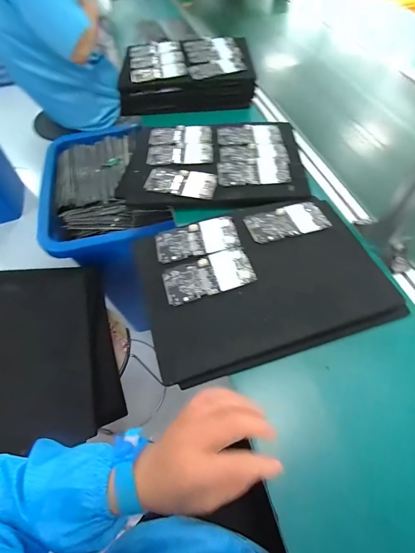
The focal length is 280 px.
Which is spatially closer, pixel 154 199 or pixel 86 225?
pixel 154 199

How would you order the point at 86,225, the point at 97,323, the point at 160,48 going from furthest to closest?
the point at 160,48
the point at 86,225
the point at 97,323

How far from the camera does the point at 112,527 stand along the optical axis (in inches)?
10.87

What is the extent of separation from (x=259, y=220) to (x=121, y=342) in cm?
48.3

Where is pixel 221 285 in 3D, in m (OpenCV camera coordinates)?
(0.021, 0.013, 0.412)

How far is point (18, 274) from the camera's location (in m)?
0.712

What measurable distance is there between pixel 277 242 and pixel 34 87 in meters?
1.109

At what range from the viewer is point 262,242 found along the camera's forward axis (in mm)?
448

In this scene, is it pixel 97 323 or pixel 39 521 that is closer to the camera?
pixel 39 521

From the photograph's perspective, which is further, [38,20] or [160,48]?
[38,20]

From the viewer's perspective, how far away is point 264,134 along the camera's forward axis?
1.997 ft

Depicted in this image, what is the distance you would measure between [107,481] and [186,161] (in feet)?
1.778

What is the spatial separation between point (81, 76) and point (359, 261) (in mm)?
1166

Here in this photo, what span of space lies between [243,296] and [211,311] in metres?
0.052

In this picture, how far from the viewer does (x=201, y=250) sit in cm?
45.1

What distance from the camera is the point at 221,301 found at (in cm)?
40.4

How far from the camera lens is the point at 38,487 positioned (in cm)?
26.7

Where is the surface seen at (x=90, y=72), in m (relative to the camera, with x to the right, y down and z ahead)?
(-0.432, -0.753, 1.030)

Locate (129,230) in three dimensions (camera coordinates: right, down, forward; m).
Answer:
(-0.186, -0.109, 0.660)

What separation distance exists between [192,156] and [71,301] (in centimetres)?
39.2

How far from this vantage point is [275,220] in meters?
0.475

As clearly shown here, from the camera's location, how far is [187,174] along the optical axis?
55.0cm

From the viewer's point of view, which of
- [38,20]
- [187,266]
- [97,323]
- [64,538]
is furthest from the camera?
[38,20]
